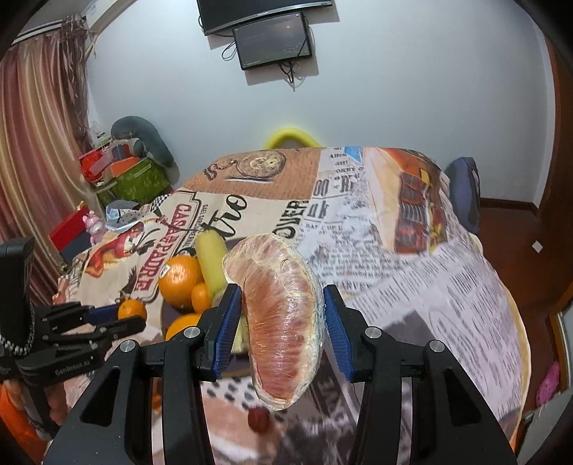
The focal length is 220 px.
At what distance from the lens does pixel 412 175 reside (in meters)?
0.399

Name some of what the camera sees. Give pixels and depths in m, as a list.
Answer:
- plastic-wrapped pomelo segment (282,322): 0.104 m
- small red fruit (258,419): 0.149 m

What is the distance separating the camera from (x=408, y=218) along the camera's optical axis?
12.35 inches

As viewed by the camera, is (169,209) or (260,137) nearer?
(169,209)

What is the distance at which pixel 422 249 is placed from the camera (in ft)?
0.862

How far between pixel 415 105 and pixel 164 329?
1.392 m

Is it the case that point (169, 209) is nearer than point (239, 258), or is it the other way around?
point (239, 258)

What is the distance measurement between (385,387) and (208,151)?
1.550 metres

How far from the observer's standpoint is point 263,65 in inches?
35.56

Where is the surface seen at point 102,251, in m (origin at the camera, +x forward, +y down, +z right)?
(0.357, 0.031, -0.372)

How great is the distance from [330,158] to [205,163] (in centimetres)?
116.8

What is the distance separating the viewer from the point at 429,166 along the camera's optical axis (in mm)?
424

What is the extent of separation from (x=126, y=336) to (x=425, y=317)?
11.70 inches

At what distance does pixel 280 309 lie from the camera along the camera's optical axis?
0.108 m

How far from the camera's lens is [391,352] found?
0.062 meters

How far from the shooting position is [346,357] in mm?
67

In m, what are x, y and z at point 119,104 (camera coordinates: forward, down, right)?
(1.189, -1.067, -1.293)

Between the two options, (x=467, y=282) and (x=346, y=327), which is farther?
(x=467, y=282)
